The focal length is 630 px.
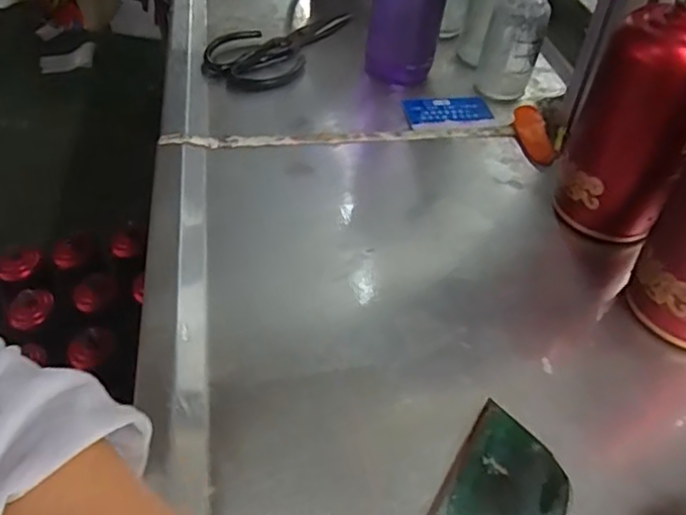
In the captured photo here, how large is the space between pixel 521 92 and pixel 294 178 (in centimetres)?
27.7

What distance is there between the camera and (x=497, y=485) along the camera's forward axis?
361 millimetres

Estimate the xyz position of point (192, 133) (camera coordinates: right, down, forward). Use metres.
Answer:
(-0.139, -0.114, 0.561)

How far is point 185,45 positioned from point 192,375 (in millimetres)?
421

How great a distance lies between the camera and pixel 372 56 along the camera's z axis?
2.195 feet

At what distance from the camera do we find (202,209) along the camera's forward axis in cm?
49.2

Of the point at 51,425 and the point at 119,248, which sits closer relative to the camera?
the point at 51,425

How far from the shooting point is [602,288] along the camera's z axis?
0.535 metres

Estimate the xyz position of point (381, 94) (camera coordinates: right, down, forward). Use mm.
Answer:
(39, -167, 643)

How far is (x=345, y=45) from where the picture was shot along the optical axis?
71.6 centimetres

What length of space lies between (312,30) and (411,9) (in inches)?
6.08

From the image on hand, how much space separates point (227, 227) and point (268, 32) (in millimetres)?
317

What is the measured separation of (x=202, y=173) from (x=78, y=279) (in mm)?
518

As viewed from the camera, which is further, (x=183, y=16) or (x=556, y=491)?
(x=183, y=16)

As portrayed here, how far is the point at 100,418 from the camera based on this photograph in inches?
11.07

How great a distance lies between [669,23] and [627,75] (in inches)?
1.56

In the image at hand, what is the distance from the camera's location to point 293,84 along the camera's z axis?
0.642 metres

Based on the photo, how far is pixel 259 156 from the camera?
22.26 inches

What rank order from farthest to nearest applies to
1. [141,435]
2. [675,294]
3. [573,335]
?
[573,335] → [675,294] → [141,435]

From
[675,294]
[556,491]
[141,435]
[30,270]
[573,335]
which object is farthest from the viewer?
[30,270]

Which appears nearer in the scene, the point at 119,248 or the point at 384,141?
the point at 384,141

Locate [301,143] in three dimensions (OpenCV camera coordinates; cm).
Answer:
(-3.9, -10.5, 57.3)

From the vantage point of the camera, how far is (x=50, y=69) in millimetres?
1961
